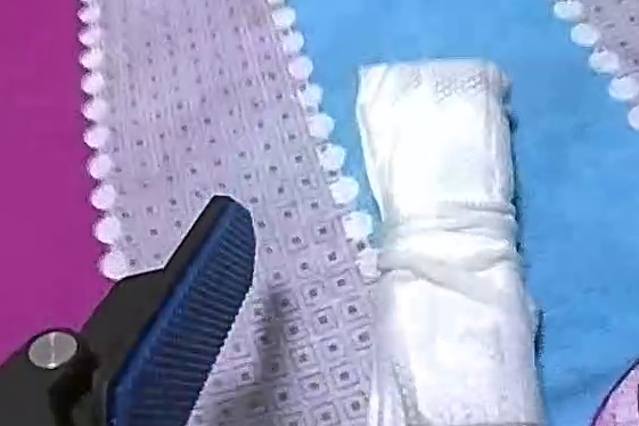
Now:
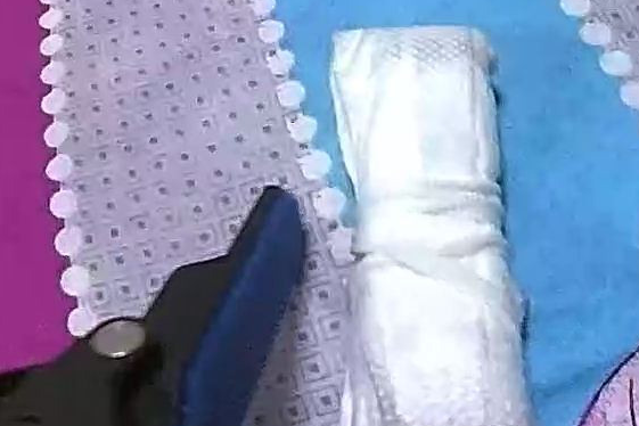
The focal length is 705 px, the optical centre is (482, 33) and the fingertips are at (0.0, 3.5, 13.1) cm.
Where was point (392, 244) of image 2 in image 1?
[415, 260]
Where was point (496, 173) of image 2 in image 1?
[510, 193]
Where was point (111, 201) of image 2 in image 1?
[154, 227]
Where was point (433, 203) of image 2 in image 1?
[452, 221]
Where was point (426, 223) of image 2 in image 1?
[446, 241]
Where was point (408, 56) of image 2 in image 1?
[427, 87]
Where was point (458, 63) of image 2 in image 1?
[474, 92]
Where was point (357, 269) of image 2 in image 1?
[382, 284]
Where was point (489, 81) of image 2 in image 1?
[503, 108]
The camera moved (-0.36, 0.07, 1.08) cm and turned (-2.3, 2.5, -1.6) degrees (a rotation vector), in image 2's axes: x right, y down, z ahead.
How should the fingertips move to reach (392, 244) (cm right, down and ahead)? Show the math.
In image 1: (415, 260)
Lens distortion: too large to triangulate
Estimated depth ≈ 11.1 cm
Right of the camera ≈ -1.5 cm
Down from the camera ≈ 3.5 cm
Offset = (right, down, depth) − fingertips = (-1.5, 3.5, 11.1) − (0.0, 3.5, 13.1) = (-1.5, 0.0, -2.0) cm
Is that point where the fingertips would close? yes
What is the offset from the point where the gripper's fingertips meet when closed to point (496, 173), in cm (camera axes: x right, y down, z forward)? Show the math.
In image 1: (510, 193)
Lens distortion: small
Corrected for the turn = (510, 193) rotated by (2.3, -2.5, 1.6) degrees = (475, 164)
Shift in x = 475 − 496 = -21 px
Pixels from centre = 475 − 482 = -7 px
Depth = (focal length × move right − pixels from centre × move ahead) / shift = (705 × (-0.36) − (-7) × 1.08) / (-21) = (-253.8 − (-7.56)) / (-21) = -246.24 / (-21) = 11.7 cm
Right of the camera = (x − centre x) × depth / focal length = (496 − 482) × 11.7 / 705 = 0.2 cm
Down from the camera = (y − centre y) × depth / focal length = (173 − 33) × 11.7 / 705 = 2.3 cm
Offset = (right, down, depth) − fingertips = (0.2, 2.3, 11.7) − (0.0, 3.5, 13.1) = (0.2, -1.2, -1.4) cm
Is that point where the fingertips would close? maybe
